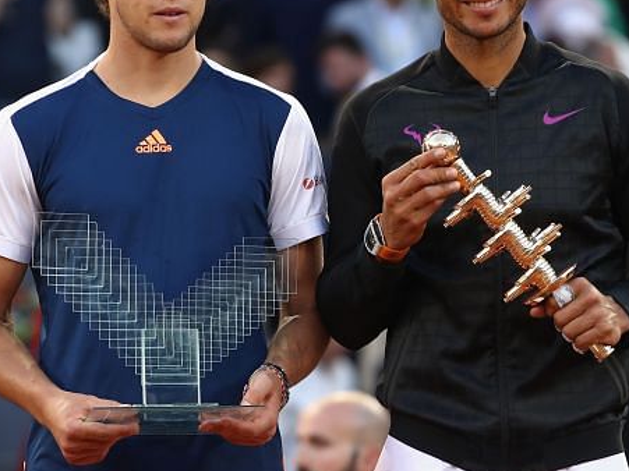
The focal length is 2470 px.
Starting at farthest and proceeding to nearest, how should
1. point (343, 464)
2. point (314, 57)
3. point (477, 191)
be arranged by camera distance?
point (314, 57) → point (343, 464) → point (477, 191)

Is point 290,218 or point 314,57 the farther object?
point 314,57

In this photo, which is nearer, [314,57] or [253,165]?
[253,165]

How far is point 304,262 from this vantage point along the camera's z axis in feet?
19.3

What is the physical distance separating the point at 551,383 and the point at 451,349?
25cm

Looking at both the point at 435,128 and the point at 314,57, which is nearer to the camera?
the point at 435,128

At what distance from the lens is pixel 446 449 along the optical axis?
18.8 feet

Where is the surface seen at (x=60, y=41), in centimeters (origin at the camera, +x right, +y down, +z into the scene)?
(-153, -118, 1494)

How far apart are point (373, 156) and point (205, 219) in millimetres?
468

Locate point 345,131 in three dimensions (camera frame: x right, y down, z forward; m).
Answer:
(0.07, -0.25, 5.94)

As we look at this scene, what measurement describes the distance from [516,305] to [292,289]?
1.79 feet

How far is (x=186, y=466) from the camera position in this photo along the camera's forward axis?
5599mm

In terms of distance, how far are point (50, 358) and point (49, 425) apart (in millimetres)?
236

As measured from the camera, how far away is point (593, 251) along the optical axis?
577 centimetres

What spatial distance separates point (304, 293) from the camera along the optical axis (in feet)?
19.4

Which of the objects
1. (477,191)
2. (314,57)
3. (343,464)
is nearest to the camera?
(477,191)

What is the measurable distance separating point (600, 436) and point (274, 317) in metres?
0.82

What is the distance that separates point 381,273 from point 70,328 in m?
0.72

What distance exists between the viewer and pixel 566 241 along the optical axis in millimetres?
5733

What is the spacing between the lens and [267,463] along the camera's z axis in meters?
5.68

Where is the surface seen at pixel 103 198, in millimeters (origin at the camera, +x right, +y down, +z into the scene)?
(-479, -84, 5626)

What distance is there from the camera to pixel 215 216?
18.5ft

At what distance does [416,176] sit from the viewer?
537 cm
